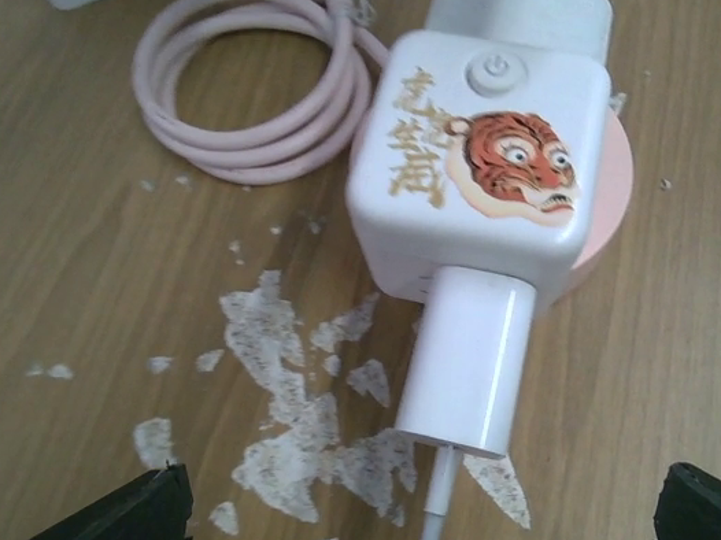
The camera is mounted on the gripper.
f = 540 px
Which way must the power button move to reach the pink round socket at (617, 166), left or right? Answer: right
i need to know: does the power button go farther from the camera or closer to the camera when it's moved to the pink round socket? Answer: farther
